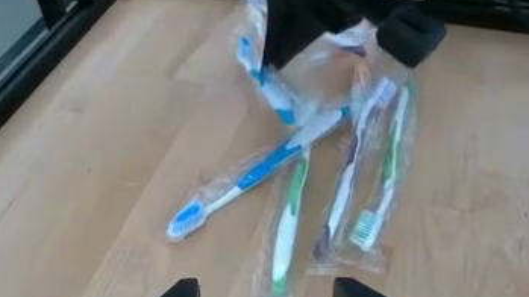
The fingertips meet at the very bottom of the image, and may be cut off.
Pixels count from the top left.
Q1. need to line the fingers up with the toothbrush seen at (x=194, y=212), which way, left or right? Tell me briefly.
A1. Left, judging by the image.

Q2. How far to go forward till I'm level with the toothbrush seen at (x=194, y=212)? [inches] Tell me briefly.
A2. 9.3 in from the fingertips.

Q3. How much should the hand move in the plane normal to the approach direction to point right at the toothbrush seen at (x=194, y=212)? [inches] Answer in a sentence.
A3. Move 1.1 in to the left and 2.7 in down.

